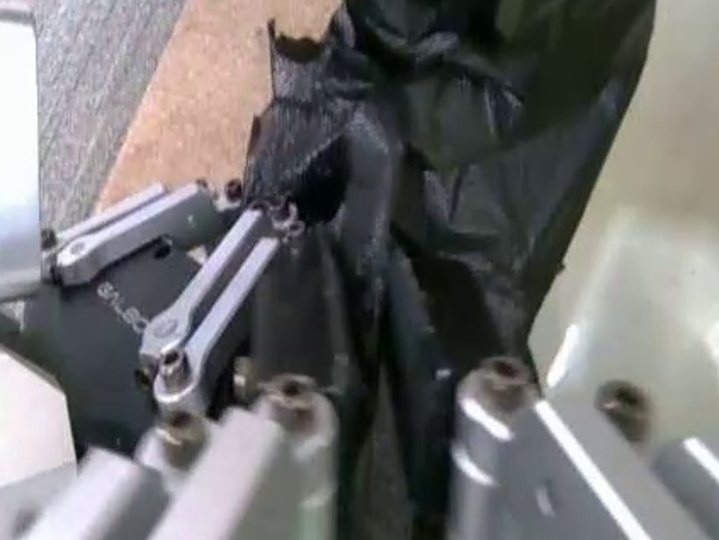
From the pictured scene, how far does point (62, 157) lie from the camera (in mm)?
610

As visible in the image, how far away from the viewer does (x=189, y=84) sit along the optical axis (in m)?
0.606

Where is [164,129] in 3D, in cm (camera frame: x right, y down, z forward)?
(-22.0, -11.8, 59.2)

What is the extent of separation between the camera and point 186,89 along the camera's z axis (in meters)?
0.605

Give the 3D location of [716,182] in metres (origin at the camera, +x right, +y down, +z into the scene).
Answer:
(0.276, -0.052, 0.466)

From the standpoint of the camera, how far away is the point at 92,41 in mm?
662

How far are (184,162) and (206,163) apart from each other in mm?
27

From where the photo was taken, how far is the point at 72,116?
24.66 inches

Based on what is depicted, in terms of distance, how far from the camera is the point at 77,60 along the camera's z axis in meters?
0.655

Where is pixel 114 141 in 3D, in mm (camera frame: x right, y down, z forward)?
(-283, -111, 604)

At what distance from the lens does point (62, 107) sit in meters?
0.634

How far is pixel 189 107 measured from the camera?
0.595 meters

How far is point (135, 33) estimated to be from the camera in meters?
0.654
